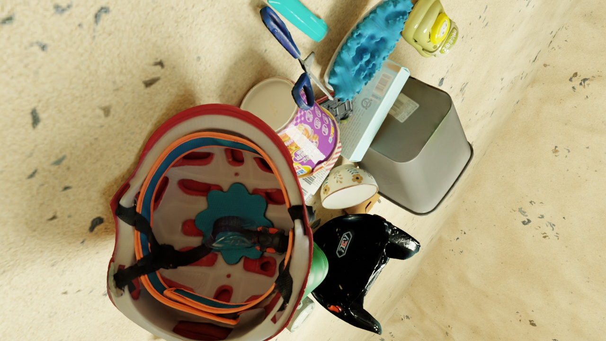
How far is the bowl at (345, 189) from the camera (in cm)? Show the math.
Edge pixels: (321, 188), (378, 188)
Real size ≈ 11.3 cm
Size in the image = 378 - 321 = 57 px
Focal length ≈ 430 px
Depth = focal length * real size / size in the image = 430 * 11.3 / 57 = 85.2 cm
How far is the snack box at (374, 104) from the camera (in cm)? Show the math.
Edge pixels: (395, 62), (342, 156)
Real size ≈ 17.9 cm
Size in the image = sqrt((395 - 342)^2 + (156 - 62)^2) = 108 px
Depth = focal length * real size / size in the image = 430 * 17.9 / 108 = 71.3 cm
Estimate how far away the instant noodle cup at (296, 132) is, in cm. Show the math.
Edge pixels: (258, 82), (331, 169)
Real size ≈ 14.2 cm
Size in the image = sqrt((331 - 258)^2 + (169 - 82)^2) = 114 px
Depth = focal length * real size / size in the image = 430 * 14.2 / 114 = 53.6 cm
